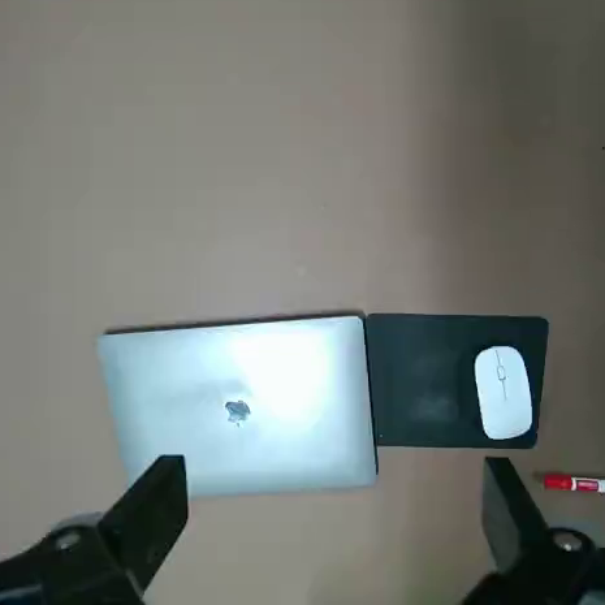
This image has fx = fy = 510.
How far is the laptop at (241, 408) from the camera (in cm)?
61.0
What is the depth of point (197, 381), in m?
0.585
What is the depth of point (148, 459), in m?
0.608
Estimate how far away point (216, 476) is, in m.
0.611
